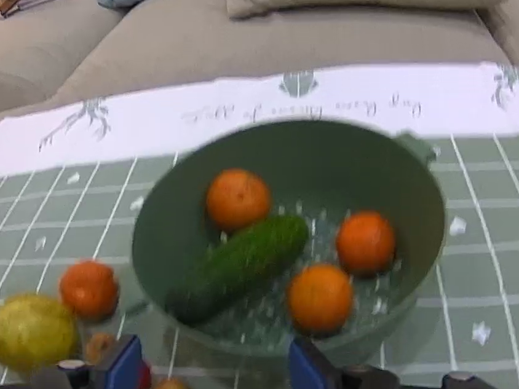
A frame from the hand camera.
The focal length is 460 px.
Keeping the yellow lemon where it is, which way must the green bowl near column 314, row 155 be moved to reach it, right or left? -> Left
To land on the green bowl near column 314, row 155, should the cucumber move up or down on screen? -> Up
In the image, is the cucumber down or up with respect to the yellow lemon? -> Up
